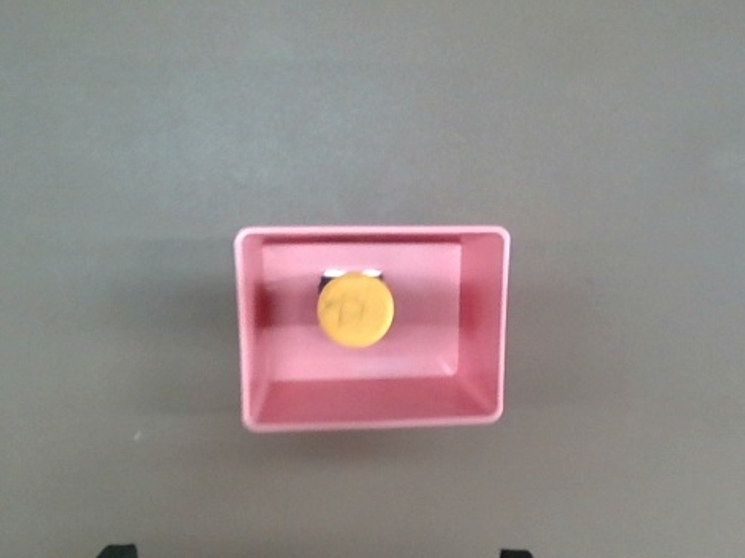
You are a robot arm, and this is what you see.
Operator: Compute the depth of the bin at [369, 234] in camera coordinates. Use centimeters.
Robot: ~33.8 cm
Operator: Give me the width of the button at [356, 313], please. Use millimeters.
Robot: ~39 mm
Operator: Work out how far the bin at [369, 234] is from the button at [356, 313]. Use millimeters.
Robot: ~52 mm
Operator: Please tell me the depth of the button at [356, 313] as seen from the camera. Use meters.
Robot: ~0.312 m
